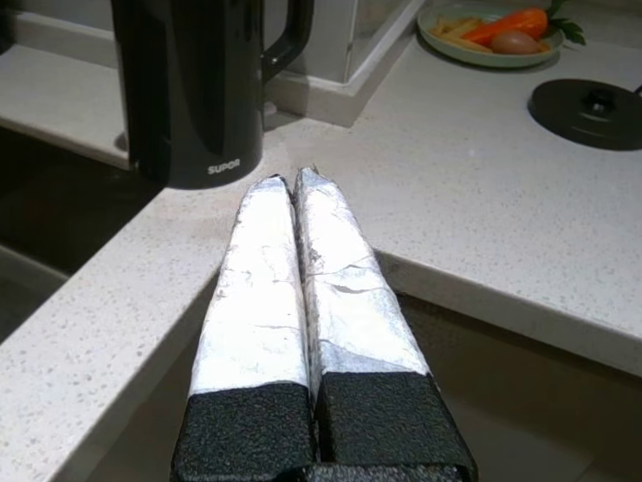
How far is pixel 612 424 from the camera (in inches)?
20.72

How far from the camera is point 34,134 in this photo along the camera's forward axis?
578 mm

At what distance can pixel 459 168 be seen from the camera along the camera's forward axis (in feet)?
1.950

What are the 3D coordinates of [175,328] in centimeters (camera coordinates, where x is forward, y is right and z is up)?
(40.8, -10.8, -6.5)

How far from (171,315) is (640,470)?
438 millimetres

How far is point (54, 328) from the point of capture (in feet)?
1.267

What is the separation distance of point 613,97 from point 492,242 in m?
0.290

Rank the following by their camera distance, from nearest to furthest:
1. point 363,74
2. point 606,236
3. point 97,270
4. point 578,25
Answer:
point 97,270
point 606,236
point 363,74
point 578,25

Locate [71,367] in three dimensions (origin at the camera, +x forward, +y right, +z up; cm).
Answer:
(36.5, -16.9, -8.6)

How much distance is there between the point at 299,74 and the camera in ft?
2.055

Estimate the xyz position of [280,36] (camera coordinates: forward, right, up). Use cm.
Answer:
(56.2, -4.2, 20.6)

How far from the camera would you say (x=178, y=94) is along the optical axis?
46.4 centimetres

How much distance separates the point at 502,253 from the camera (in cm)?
50.7

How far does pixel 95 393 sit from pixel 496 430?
1.297 ft

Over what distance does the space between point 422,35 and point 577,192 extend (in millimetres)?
344

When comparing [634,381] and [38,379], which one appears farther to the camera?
[634,381]

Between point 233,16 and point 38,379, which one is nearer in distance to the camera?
point 38,379

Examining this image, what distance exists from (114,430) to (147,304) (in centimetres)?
9.6

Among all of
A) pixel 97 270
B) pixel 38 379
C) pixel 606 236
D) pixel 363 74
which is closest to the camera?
pixel 38 379

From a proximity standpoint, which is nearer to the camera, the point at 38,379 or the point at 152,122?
the point at 38,379

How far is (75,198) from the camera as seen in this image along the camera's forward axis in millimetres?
609

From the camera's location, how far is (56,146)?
57.5cm

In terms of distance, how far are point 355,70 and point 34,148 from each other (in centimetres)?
37.1
